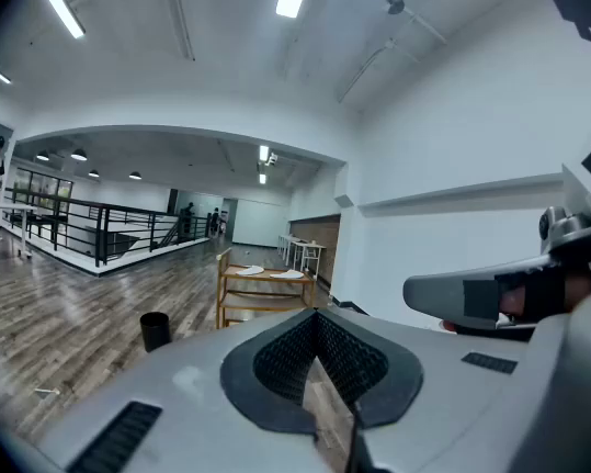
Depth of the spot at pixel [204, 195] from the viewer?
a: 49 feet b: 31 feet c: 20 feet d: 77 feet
c
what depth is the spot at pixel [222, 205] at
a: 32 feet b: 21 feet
b
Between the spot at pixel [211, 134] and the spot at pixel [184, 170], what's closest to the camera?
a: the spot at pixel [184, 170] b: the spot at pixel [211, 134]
b
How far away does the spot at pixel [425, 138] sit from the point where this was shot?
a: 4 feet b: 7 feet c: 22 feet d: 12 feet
a
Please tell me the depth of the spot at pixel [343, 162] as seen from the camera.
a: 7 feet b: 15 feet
a
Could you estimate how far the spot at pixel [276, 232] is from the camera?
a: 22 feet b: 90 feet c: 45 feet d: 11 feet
a
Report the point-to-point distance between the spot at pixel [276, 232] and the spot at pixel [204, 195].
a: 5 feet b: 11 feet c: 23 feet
b
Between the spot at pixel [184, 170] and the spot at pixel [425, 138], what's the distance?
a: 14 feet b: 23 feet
b
